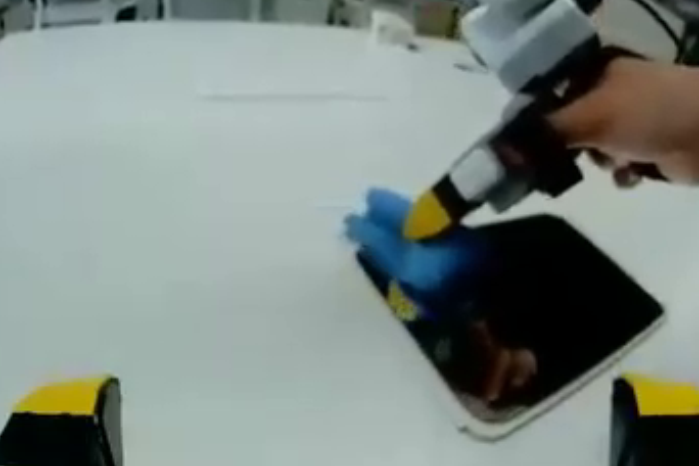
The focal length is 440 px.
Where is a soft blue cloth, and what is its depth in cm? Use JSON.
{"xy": [434, 268], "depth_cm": 27.3}
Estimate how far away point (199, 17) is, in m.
1.712
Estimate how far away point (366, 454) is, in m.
0.174
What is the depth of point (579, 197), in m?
0.460
